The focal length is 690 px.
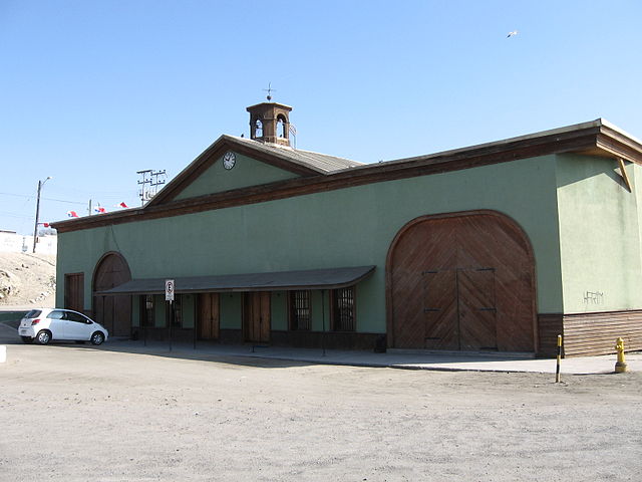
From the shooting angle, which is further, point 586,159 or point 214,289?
point 214,289

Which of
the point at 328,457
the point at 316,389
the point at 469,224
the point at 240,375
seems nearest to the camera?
the point at 328,457

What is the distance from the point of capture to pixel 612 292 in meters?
18.6

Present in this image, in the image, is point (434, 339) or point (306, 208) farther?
point (306, 208)

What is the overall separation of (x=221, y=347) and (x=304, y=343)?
126 inches

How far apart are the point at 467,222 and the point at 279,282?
6.23 metres

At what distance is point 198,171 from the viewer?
90.0 feet

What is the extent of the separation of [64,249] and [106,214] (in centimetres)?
437

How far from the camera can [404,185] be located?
65.7ft

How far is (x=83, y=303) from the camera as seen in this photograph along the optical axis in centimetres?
3297

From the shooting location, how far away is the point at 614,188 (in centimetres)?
1925

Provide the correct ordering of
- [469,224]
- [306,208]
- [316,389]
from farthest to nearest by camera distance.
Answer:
[306,208] > [469,224] > [316,389]

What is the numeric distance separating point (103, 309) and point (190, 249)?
6746 mm

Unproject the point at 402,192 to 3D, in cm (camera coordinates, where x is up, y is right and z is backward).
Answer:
(141, 237, -2006)

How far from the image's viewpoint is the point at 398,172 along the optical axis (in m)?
20.1

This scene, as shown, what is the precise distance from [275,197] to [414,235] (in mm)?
6167

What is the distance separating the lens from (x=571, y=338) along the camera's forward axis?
1711cm

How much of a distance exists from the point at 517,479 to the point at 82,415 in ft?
21.4

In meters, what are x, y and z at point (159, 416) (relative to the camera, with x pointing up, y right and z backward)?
(-2.52, -2.31, -9.95)

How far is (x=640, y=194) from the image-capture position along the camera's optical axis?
20.5 metres

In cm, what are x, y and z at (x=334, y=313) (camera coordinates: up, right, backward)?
(-230, 43, -2192)

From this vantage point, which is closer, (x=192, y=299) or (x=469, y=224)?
(x=469, y=224)

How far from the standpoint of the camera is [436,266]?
19.2 metres
